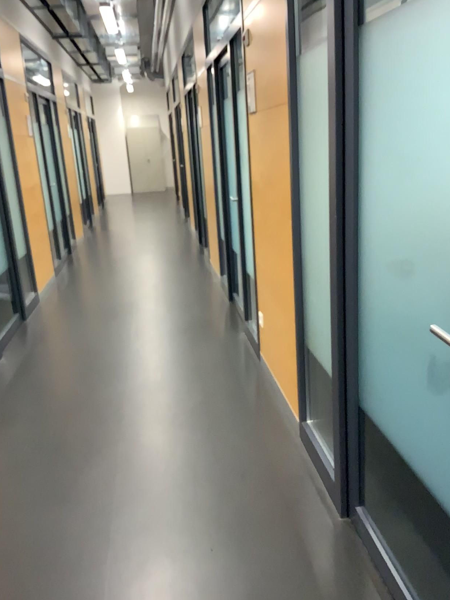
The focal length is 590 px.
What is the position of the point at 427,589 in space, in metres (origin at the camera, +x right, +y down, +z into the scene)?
(0.63, 0.90, 1.81)

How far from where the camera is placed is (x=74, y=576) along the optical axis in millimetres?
2040

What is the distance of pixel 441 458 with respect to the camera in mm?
1453

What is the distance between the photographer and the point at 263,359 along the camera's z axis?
11.5ft

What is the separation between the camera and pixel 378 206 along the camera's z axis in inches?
68.0

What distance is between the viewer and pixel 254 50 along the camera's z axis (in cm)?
319

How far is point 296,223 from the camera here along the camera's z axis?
278cm

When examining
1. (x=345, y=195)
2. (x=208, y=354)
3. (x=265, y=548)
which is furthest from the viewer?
(x=208, y=354)

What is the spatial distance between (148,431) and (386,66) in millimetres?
2116

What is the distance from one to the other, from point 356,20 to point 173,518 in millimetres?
1893

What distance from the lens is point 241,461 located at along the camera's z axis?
2.69 meters

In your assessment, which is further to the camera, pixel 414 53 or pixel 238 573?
pixel 238 573

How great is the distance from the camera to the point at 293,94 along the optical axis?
2.48m

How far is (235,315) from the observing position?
4.57 meters

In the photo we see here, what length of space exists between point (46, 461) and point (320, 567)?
4.68ft

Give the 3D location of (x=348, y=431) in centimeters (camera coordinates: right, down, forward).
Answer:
(48, 51, 227)

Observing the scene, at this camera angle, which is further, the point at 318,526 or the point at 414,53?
the point at 318,526

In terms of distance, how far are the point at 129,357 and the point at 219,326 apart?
830 millimetres

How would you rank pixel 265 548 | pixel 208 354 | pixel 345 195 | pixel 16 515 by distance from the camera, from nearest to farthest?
pixel 345 195
pixel 265 548
pixel 16 515
pixel 208 354

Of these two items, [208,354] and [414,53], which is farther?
[208,354]

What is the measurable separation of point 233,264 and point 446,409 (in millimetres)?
3165

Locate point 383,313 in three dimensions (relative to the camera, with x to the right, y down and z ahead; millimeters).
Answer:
(481, 40, 1767)

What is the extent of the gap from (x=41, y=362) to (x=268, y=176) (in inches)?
86.4
